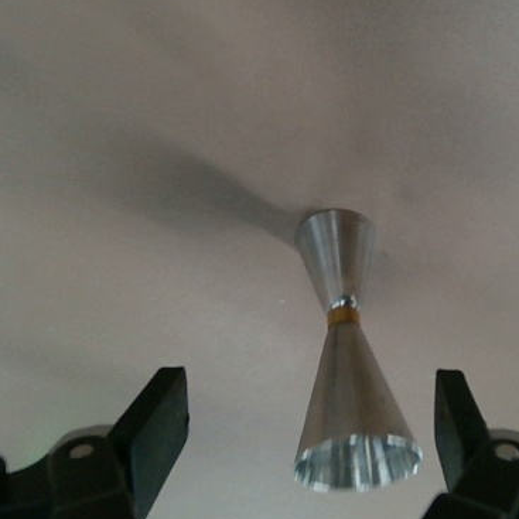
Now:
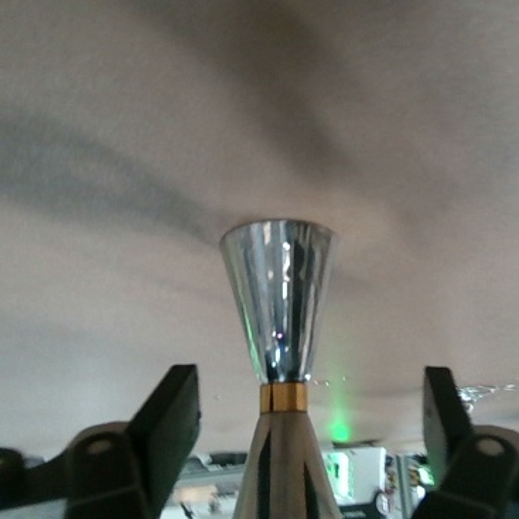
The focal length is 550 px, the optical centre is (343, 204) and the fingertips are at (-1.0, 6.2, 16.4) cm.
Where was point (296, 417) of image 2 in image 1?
[352, 328]
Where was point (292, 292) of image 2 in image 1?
[340, 250]
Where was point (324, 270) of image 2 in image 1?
[366, 241]
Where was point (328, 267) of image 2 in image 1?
[370, 242]
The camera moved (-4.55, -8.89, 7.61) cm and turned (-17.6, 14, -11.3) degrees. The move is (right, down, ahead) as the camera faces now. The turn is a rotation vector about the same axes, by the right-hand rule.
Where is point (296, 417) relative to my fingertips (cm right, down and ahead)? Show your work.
Match in image 1: (352, 328)
Lens distortion: small
Without the rotation = (352, 328) rotated by (17.6, -14, 11.3) degrees = (208, 144)
Disparity in y = 144 − 417 = -273 px
Pixels from centre = 144 − 204 = -60 px
Depth = (focal length × move down − pixels from centre × move ahead) / disparity = (550 × (-8.89) − (-60) × 7.61) / (-273) = (-4889.5 − (-456.6)) / (-273) = -4432.9 / (-273) = 16.2 cm
Right of the camera = (x − centre x) × depth / focal length = (296 − 343) × 16.2 / 550 = -1.4 cm
Down from the camera = (y − centre y) × depth / focal length = (417 − 204) × 16.2 / 550 = 6.3 cm
Offset = (right, down, depth) − fingertips = (-1.4, 6.3, 16.2) − (-1.0, 6.2, 16.4) = (-0.4, 0.1, -0.2) cm
Between the fingers? yes
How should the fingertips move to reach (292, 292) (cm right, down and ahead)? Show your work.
Match in image 1: (340, 250)
Lens distortion: small
Without the rotation = (340, 250) rotated by (17.6, -14, 11.3) degrees = (209, 62)
Disparity in y = 62 − 292 = -230 px
Pixels from centre = 62 − 204 = -142 px
Depth = (focal length × move down − pixels from centre × move ahead) / disparity = (550 × (-8.89) − (-142) × 7.61) / (-230) = (-4889.5 − (-1080.62)) / (-230) = -3808.88 / (-230) = 16.6 cm
Right of the camera = (x − centre x) × depth / focal length = (292 − 343) × 16.6 / 550 = -1.5 cm
Down from the camera = (y − centre y) × depth / focal length = (292 − 204) × 16.6 / 550 = 2.7 cm
Offset = (right, down, depth) − fingertips = (-1.5, 2.7, 16.6) − (-1.0, 6.2, 16.4) = (-0.5, -3.5, 0.2) cm
Between the fingers? no
